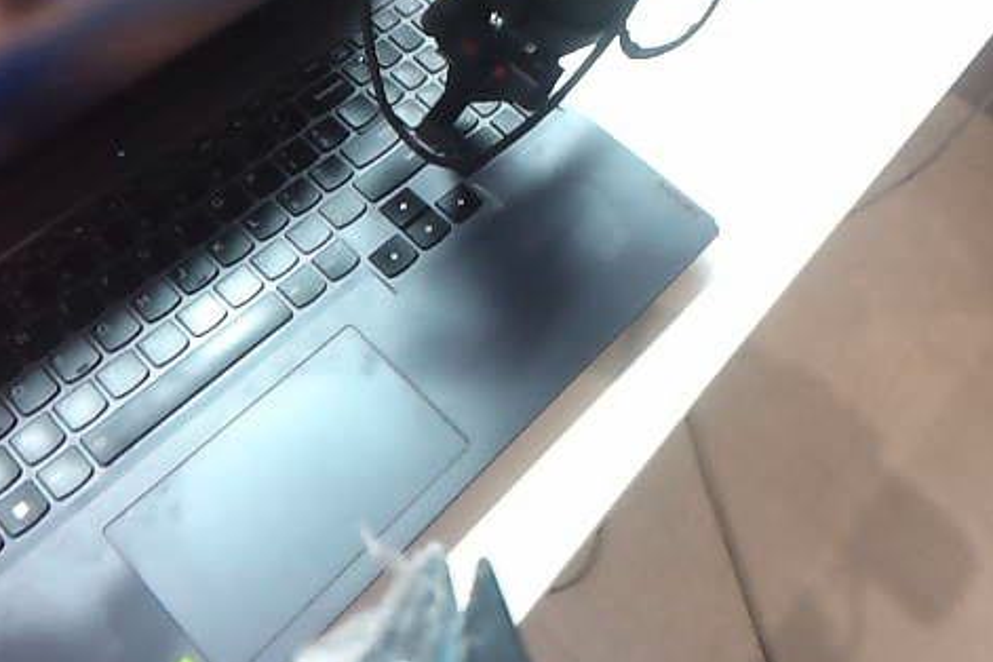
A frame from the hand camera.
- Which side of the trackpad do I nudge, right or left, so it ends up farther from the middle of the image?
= right
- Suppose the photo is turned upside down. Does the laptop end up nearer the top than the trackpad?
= no
